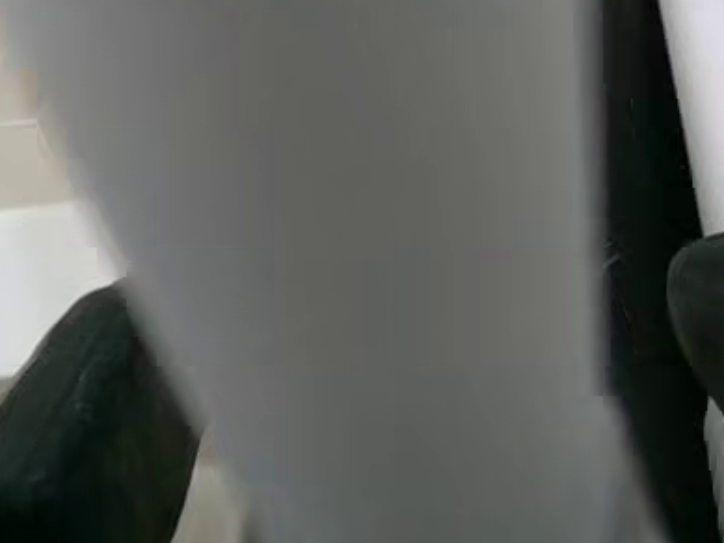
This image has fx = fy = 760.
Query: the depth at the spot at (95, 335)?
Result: ~76 mm
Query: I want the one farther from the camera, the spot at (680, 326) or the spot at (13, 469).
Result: The spot at (680, 326)
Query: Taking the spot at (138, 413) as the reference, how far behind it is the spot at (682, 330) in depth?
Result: ~21 mm
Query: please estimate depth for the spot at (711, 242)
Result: ~99 mm
